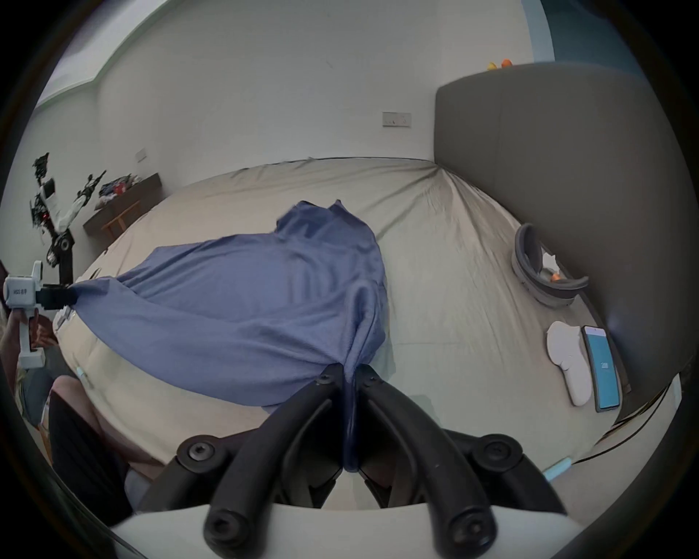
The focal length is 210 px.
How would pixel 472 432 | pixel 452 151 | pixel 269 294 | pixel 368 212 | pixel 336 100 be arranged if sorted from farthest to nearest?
pixel 336 100 > pixel 452 151 > pixel 368 212 > pixel 269 294 > pixel 472 432

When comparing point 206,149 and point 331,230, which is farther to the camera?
point 206,149

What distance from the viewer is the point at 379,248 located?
38.3 centimetres

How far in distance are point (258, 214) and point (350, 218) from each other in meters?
0.31

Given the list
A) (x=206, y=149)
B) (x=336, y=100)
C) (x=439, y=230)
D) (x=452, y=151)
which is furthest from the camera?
(x=206, y=149)

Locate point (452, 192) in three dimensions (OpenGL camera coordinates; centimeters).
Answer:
(35.6, 30.1, -61.7)

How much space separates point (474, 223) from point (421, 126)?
3.197 ft

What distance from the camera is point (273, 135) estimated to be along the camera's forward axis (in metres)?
1.07

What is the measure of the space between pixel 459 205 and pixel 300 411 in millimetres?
639

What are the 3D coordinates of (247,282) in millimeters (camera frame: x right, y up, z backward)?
(-161, -4, -299)

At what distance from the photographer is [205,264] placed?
34.1cm

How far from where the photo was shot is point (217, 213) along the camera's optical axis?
1.980ft

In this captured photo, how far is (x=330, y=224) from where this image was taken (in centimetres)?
40.6

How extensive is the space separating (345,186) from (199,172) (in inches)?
54.09

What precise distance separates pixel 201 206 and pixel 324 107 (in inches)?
35.47

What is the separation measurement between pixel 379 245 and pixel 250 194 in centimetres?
61.8

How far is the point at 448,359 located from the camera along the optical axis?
0.22 m

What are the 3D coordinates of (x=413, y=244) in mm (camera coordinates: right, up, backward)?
(124, 70, -389)

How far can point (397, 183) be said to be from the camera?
689mm

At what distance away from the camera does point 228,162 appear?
46.12 inches

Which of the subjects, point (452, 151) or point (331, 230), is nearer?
point (331, 230)

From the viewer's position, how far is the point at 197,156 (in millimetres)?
1107

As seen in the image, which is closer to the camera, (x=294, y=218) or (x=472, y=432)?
(x=472, y=432)
